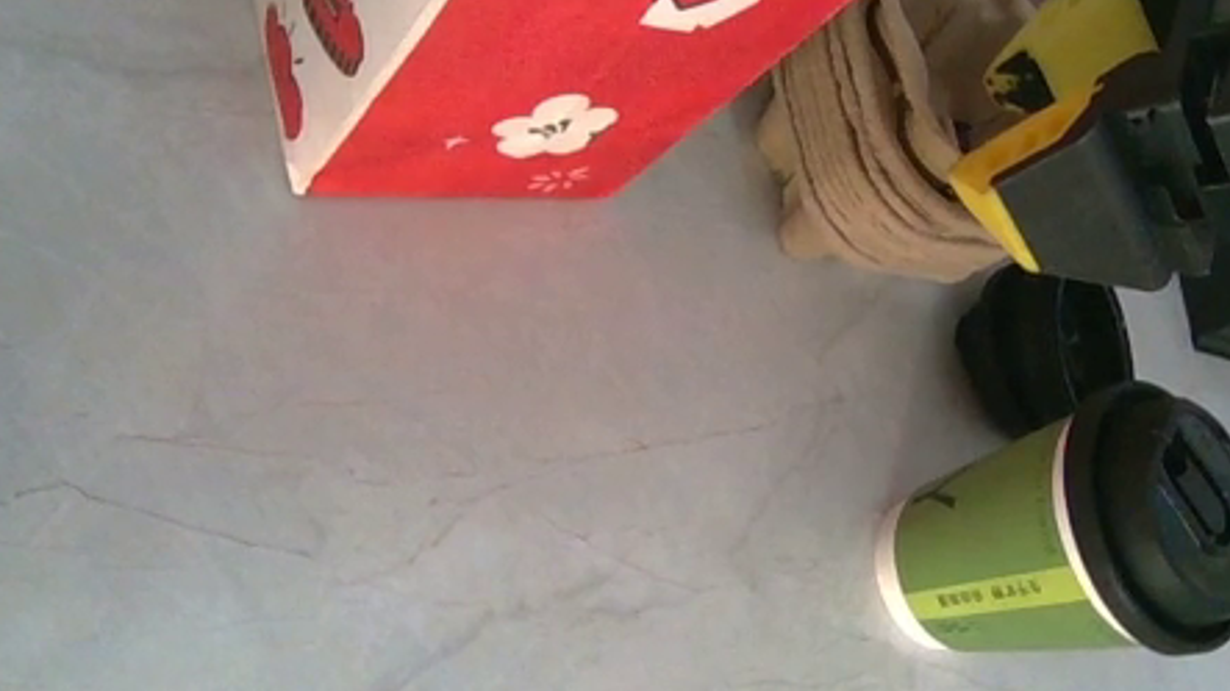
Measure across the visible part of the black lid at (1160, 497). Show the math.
True size ≈ 8.6 cm
Edges: (1123, 386), (1211, 649)
Size in pixels = √((1211 − 1123)² + (649 − 386)²) = 277 px
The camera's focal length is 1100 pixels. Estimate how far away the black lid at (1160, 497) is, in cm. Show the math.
Depth = focal length × true size ÷ size in pixels = 1100 × 8.6 ÷ 277 = 34.2 cm
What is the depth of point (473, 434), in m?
0.330
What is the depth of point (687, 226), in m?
0.411
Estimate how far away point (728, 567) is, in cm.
37.3
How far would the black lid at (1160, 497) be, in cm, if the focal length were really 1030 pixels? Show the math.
Depth = focal length × true size ÷ size in pixels = 1030 × 8.6 ÷ 277 = 32.0 cm
